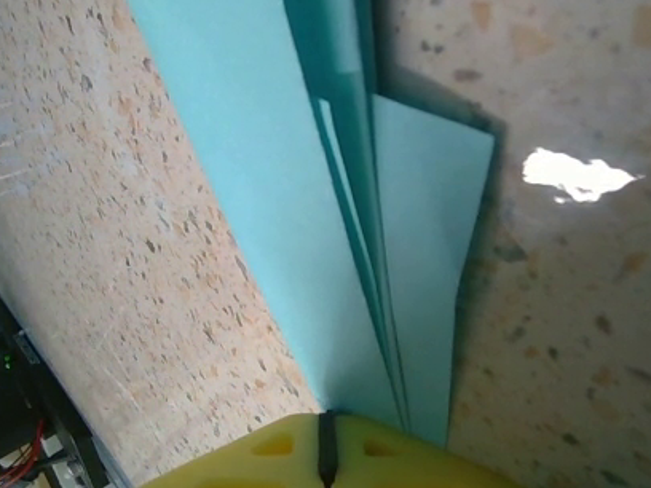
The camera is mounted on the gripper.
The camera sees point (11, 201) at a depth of 10.4 in.
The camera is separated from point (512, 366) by 2.5 in.
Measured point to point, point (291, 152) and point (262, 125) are 0.2 in apart.
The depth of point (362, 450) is 3.1 in.
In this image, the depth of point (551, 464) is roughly 2.5 in.
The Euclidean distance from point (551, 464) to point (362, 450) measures 0.9 in.
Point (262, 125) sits 2.8 in from the camera.
